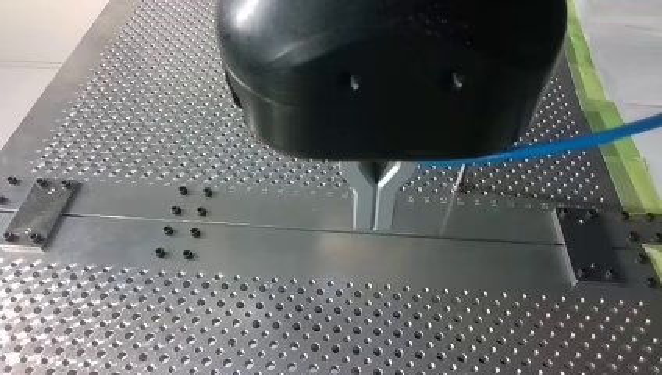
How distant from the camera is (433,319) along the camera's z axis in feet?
1.564

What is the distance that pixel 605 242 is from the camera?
0.535m

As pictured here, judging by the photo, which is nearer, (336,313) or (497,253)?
(336,313)

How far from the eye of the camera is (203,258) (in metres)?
0.517

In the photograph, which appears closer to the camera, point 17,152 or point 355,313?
point 355,313

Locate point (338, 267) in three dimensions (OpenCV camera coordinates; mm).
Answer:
(2, 71, 513)

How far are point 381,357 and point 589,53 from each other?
0.630 m

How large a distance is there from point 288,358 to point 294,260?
0.358ft

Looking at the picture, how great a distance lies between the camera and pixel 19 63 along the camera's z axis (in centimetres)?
74.8

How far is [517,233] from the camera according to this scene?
1.788 ft

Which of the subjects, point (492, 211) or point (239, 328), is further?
point (492, 211)

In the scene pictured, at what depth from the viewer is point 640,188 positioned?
592 millimetres

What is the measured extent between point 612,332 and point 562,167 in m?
0.224

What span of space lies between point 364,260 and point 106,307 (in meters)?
0.268

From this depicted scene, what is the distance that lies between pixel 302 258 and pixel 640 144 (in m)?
0.486

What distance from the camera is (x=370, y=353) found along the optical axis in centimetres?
45.3

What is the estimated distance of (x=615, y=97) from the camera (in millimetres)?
706

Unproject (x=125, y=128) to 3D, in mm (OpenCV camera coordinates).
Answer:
(-287, -100, 648)

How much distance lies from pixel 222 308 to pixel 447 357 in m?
0.226

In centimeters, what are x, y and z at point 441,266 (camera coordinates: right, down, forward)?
(11.4, 7.0, 51.6)

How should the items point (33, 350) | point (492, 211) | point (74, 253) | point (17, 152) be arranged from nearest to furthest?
point (33, 350) < point (74, 253) < point (492, 211) < point (17, 152)

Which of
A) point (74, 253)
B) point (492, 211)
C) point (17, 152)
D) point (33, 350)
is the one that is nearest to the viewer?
point (33, 350)

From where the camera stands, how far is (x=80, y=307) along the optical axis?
0.479 meters
